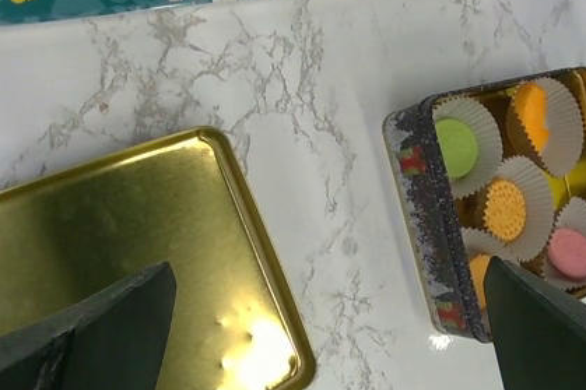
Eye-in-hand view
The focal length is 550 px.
approach-axis distance from fingertips to the tin located at (416, 203) - 165 millimetres.
gripper lateral delta to the gold lid located at (87, 245) - Left by 133 millimetres.
the tin located at (416, 203) left/right from fingers - Right by 60 millimetres.
remaining gripper advance to the gold lid located at (87, 245) - 94 millimetres.
